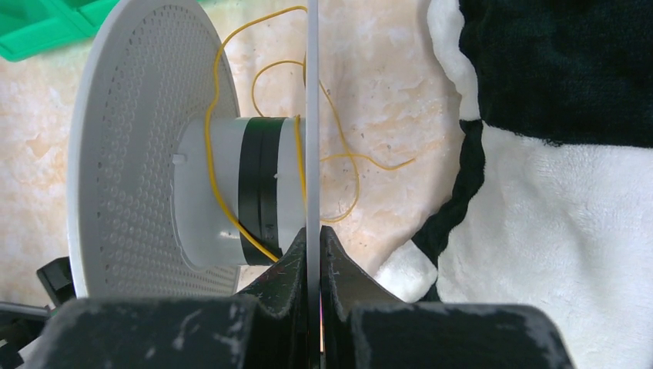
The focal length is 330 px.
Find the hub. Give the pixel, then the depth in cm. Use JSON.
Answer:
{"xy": [224, 193], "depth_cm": 15.8}

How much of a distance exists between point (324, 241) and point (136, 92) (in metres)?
0.090

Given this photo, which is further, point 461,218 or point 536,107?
point 461,218

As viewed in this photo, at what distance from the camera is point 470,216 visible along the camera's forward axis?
26.4 centimetres

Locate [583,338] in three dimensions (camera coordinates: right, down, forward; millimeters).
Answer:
(135, 80, 172)

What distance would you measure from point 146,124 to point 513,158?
20.1 centimetres

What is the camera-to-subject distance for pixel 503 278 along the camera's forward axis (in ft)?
0.664

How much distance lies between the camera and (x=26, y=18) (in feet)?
1.328

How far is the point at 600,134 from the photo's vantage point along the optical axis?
15.0 cm

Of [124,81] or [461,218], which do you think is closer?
[124,81]

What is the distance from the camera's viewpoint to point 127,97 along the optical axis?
4.64 inches

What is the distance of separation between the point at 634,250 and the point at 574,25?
108 mm

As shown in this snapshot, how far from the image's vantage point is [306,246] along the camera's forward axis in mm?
109

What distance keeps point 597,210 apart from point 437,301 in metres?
0.146

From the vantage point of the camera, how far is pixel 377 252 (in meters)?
0.362

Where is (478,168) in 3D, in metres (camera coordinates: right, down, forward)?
(0.126, -0.015, 0.275)

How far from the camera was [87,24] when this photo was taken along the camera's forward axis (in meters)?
0.348

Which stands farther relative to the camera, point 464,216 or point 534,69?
point 464,216
